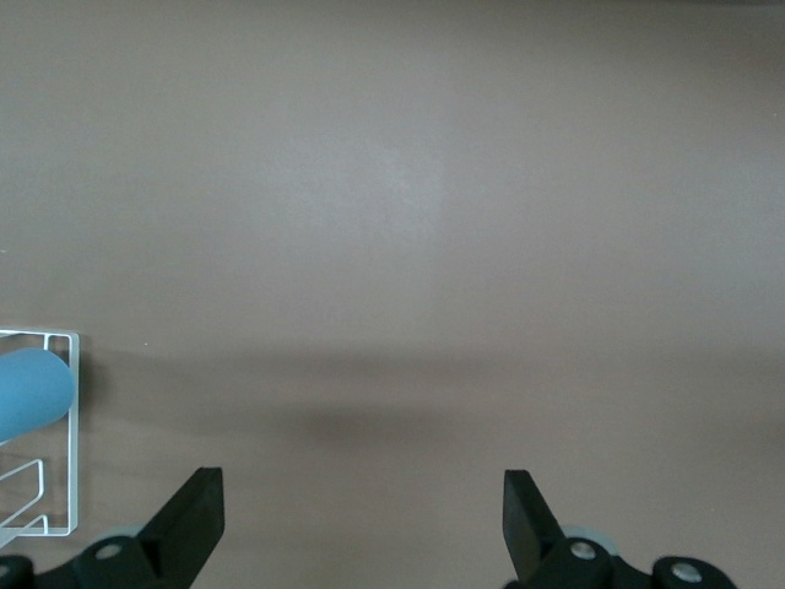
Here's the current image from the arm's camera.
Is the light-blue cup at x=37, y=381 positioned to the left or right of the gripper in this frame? left
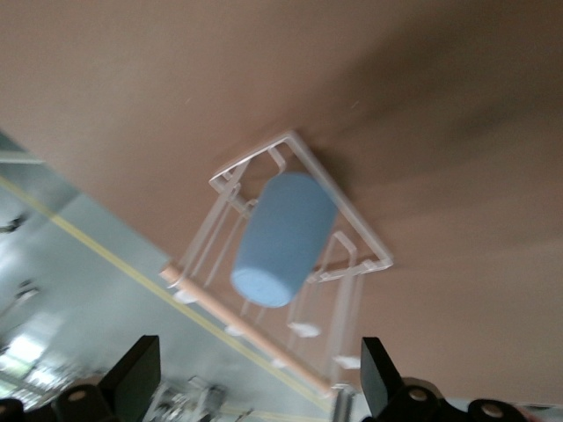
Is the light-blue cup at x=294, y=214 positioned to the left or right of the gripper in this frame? right
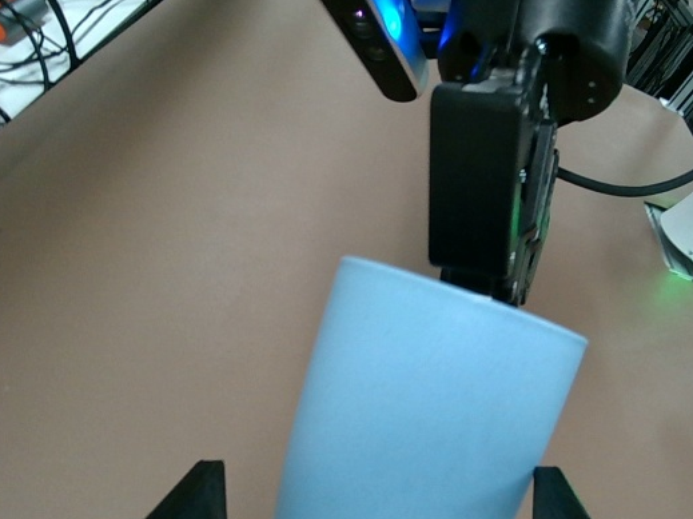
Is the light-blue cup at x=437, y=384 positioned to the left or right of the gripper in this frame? right
